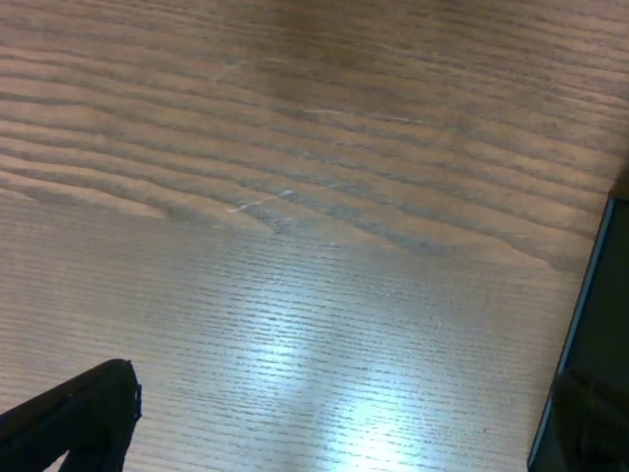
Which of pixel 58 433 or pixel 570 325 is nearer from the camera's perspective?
pixel 58 433

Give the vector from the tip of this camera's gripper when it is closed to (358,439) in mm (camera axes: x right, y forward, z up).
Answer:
(22, 173, -96)

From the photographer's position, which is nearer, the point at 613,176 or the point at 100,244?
the point at 613,176

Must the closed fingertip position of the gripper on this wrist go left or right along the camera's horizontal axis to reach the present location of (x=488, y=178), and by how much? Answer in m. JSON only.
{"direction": "right", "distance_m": 0.091}

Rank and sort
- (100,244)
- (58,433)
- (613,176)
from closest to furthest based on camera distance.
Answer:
(58,433) < (613,176) < (100,244)

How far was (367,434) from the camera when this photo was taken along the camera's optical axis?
0.876 ft

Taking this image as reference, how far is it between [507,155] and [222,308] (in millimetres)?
187

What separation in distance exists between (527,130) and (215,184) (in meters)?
0.177

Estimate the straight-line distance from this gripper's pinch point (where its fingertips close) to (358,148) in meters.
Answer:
0.164

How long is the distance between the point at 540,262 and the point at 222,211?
0.187 meters

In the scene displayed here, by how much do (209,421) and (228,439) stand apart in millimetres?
17

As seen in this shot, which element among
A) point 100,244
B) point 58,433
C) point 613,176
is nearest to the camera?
point 58,433

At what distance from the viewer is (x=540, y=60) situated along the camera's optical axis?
0.719 feet

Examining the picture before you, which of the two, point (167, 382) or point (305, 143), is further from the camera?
point (167, 382)

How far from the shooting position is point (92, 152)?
0.247 meters

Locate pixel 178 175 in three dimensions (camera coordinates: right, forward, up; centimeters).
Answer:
(-7.6, 24.6, 3.4)

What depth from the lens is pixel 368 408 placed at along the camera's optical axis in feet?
0.865

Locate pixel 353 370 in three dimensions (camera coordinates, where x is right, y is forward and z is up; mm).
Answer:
(24, 259, -82)

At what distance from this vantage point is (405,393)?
0.853 ft

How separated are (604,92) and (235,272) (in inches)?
9.06

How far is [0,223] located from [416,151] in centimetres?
24.3

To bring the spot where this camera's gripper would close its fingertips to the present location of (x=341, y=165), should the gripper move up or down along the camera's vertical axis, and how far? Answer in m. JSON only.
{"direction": "up", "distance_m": 0.073}

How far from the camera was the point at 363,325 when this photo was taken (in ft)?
0.833

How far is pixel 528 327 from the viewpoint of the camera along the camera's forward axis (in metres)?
0.246

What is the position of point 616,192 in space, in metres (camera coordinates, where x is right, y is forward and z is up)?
(0.171, 0.227, 0.025)

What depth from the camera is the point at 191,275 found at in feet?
0.841

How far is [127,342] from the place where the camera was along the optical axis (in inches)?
10.52
